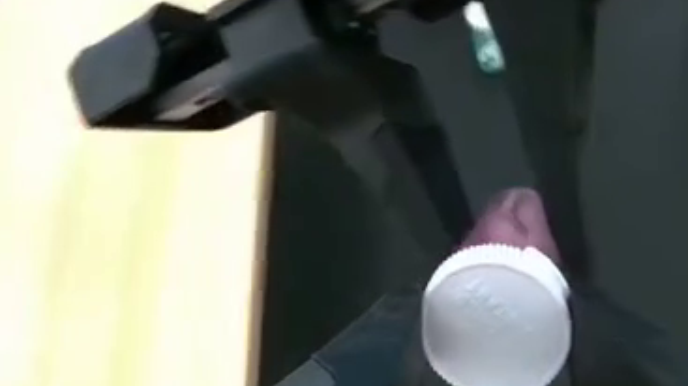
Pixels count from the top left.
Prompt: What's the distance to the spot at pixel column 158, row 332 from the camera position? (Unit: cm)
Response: 31.2 centimetres

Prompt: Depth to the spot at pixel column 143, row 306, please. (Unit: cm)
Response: 32.0 centimetres

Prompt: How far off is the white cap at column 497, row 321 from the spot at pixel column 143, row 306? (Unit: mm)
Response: 257 millimetres

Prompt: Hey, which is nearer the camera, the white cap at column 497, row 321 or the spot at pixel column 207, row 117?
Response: The white cap at column 497, row 321

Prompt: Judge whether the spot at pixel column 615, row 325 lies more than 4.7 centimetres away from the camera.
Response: Yes

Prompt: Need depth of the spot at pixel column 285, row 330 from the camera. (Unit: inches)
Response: 17.7 inches

